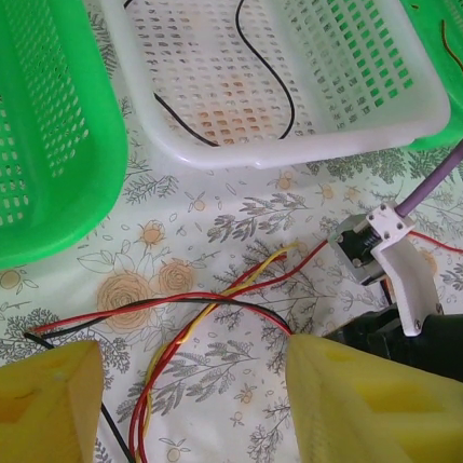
In gripper-forward terms, how far away is the white basket at pixel (x=324, y=15) from the tips in m? Roughly is fine.
Answer: 0.38
Which way to the white basket at pixel (x=324, y=15) from the tool tip, left or right?
Answer: right
What is the up/down distance the TCP must travel in the tool frame to align with the white basket at pixel (x=324, y=15) in m? Roughly is fine.
Answer: up by 0.06
